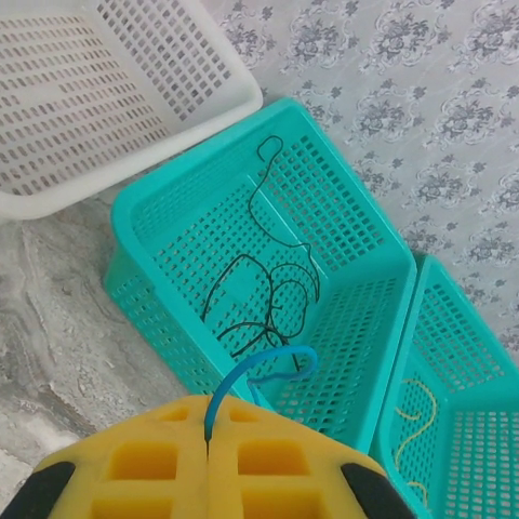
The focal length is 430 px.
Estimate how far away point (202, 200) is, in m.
0.478
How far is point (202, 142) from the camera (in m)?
0.359
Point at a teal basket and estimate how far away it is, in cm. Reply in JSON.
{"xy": [182, 222], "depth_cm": 44.5}
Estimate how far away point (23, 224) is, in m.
0.339
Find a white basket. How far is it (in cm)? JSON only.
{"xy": [26, 105], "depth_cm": 38.3}
